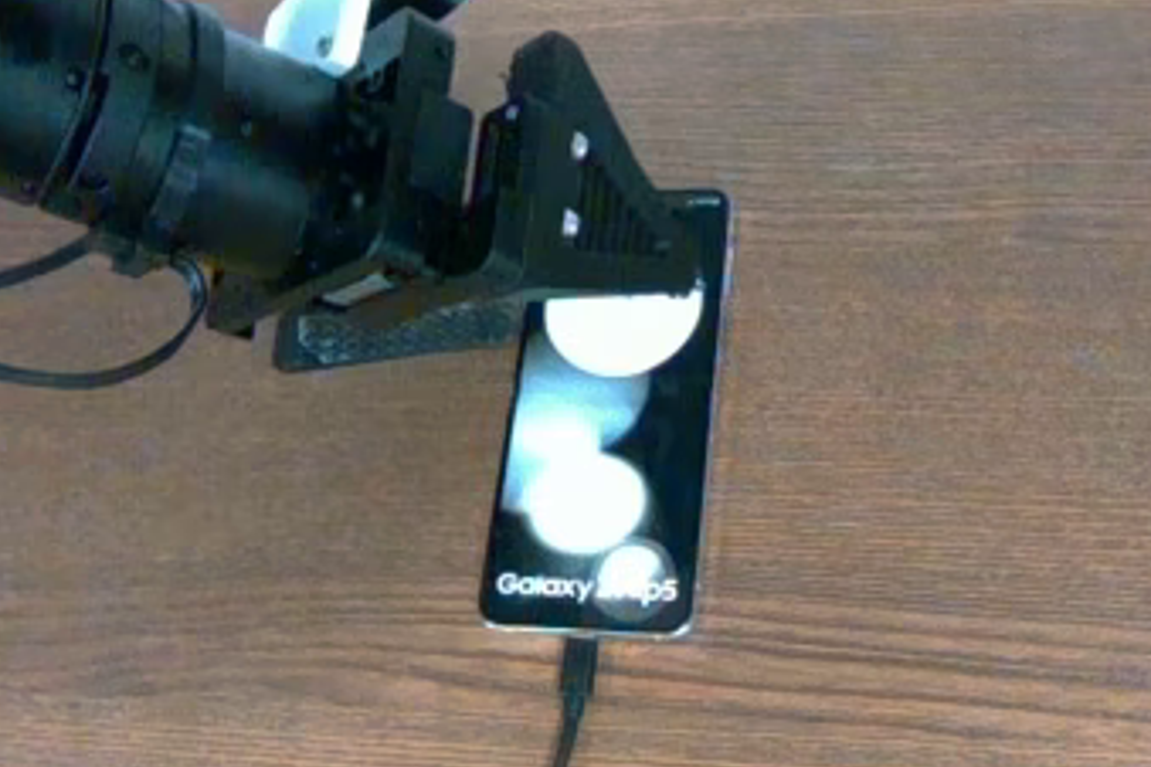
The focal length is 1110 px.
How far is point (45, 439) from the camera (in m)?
0.41
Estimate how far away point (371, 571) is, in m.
0.37
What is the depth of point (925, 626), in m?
0.34
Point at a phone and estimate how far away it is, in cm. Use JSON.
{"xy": [592, 554], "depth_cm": 35.7}
